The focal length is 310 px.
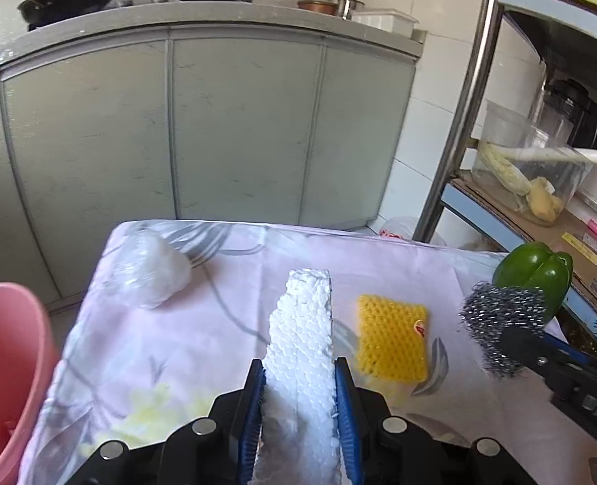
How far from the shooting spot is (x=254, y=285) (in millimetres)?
270

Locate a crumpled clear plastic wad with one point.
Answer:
[148, 276]

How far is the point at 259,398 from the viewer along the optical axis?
94 millimetres

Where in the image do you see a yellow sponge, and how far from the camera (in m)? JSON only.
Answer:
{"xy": [391, 338], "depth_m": 0.225}

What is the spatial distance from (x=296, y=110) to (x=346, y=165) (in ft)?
0.939

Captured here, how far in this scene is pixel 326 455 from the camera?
0.085 meters

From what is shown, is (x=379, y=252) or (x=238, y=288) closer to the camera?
(x=238, y=288)

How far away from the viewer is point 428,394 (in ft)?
0.659

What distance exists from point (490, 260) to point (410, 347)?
7.67 inches

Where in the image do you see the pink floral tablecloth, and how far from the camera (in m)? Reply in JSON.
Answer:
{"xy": [182, 351], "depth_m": 0.207}

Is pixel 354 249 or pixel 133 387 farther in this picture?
pixel 354 249

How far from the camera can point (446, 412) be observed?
7.42 inches

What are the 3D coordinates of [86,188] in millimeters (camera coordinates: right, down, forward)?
(-496, -148, 606)

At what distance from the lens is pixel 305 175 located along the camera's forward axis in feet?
3.100

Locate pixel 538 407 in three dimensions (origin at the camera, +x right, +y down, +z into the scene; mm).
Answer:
(219, 137, 188)

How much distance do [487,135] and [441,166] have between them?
0.107m

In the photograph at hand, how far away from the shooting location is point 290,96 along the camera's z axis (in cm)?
76.5

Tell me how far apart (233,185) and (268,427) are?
31.31 inches

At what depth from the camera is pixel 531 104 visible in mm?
587

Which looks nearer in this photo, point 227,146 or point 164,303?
point 164,303
